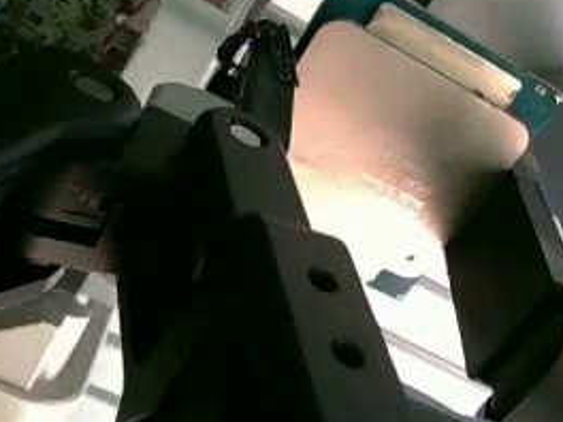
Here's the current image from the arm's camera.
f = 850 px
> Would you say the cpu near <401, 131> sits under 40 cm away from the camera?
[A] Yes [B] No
A
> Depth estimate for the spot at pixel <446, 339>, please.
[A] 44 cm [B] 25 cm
A
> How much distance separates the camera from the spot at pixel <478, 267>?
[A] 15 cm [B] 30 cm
A
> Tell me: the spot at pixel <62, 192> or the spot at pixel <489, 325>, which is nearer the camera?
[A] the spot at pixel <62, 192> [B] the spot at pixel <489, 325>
A
